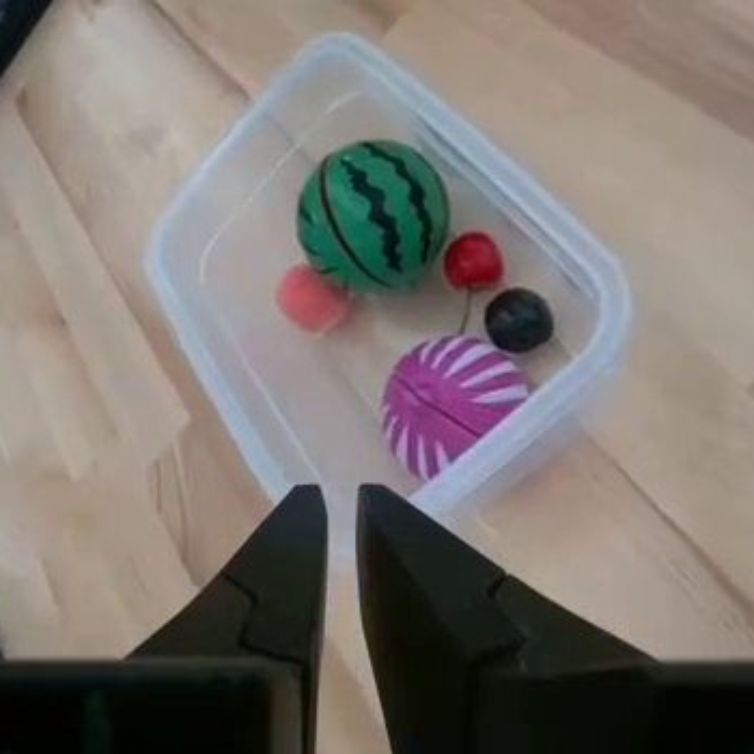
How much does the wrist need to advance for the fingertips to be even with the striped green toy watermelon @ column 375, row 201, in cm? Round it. Along the gripper's pointing direction, the striped green toy watermelon @ column 375, row 201 lies ahead of the fingertips by 17 cm.
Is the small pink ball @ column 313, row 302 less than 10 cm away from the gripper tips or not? no
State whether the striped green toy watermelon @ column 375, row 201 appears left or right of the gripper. From the hand's current position, the striped green toy watermelon @ column 375, row 201 is to the right.
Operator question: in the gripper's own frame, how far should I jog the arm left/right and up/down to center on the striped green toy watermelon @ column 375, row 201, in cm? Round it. The in-plane displacement from the gripper axis to the striped green toy watermelon @ column 375, row 201 amounts to 2 cm to the right and 3 cm up.
